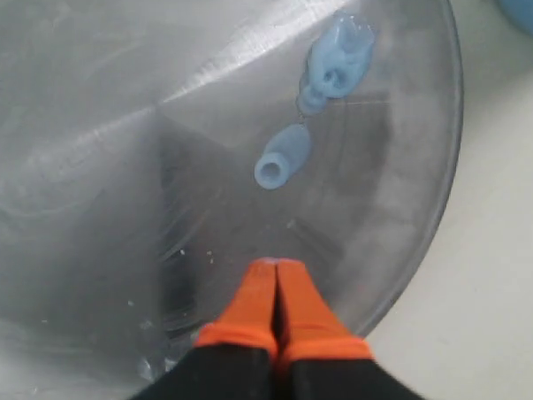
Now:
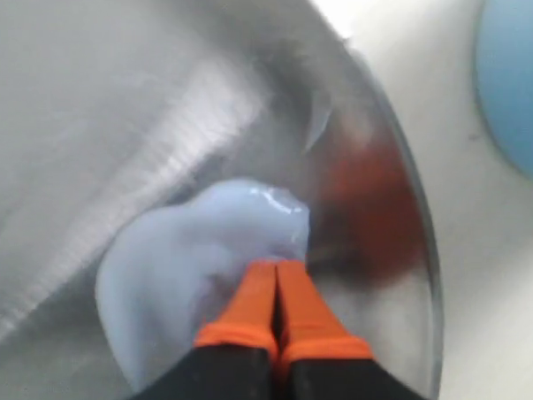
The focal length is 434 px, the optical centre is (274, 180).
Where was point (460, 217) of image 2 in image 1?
[474, 52]
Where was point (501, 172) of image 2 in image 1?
[502, 24]
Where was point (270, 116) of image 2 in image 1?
out of view
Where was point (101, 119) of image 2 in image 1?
out of view
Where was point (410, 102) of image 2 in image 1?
out of view
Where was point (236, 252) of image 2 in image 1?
[329, 47]
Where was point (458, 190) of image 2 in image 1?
[473, 33]
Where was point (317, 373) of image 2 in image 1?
on the gripper
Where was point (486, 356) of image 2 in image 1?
[490, 156]
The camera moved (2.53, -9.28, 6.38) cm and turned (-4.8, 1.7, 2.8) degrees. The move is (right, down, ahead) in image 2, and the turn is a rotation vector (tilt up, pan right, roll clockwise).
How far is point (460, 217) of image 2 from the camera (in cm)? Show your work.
In image 1: (474, 52)
Lens distortion: small
Corrected for the turn = (474, 52) rotated by (4.8, -1.7, -2.8) degrees = (457, 4)
Shift in y = 4 - 217 = -213 px
Pixels from centre = 4 - 180 = -176 px
Depth = (focal length * move down - pixels from centre * move ahead) / shift = (434 * (-9.28) - (-176) * 6.38) / (-213) = (-4027.52 - (-1122.88)) / (-213) = -2904.64 / (-213) = 13.6 cm
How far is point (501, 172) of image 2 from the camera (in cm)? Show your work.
In image 1: (502, 24)
Lens distortion: small
Corrected for the turn = (502, 24) rotated by (4.8, -1.7, -2.8) degrees = (485, -27)
Shift in y = -27 - 172 = -199 px
Pixels from centre = -27 - 180 = -207 px
Depth = (focal length * move down - pixels from centre * move ahead) / shift = (434 * (-9.28) - (-207) * 6.38) / (-199) = (-4027.52 - (-1320.66)) / (-199) = -2706.86 / (-199) = 13.6 cm
